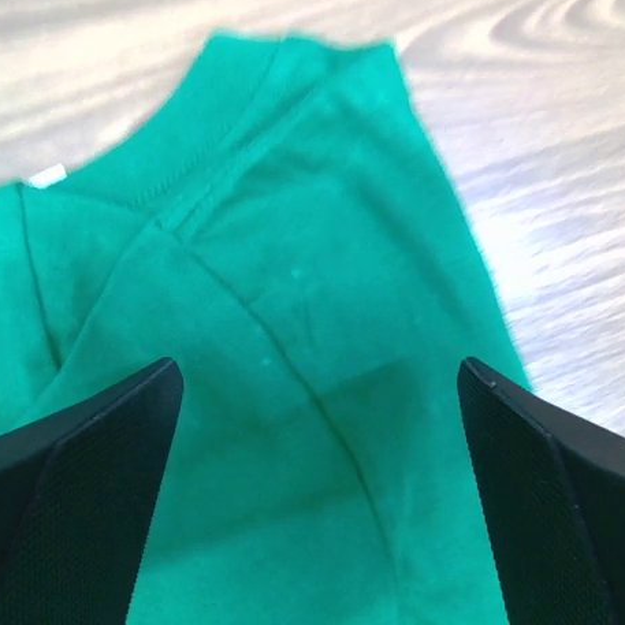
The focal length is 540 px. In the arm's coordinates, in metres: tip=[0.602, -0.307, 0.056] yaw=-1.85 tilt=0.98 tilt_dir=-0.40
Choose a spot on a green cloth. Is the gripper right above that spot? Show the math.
Green cloth: at (272, 238)
Spot straight below the gripper: (308, 360)
Error right in the image ≈ -0.011 m
Error up in the image ≈ 0.039 m
Image right, in the arm's axes = (cos(yaw), sin(yaw)) = (cos(-1.85), sin(-1.85)) = (-0.276, -0.961)
Image up, in the arm's axes = (-sin(yaw), cos(yaw)) = (0.961, -0.276)
Move = error right * image right + error up * image up = -0.011 * (-0.276, -0.961) + 0.039 * (0.961, -0.276) = (0.041, 0.000) m
Target = tip + move = (0.602, -0.307) + (0.041, 0.000) = (0.643, -0.307) m
Distance to move = sqrt(0.041^2 + 0.000^2) = 0.041 m
Lined up (within 0.02 m)? 0.041 >= 0.02, so no
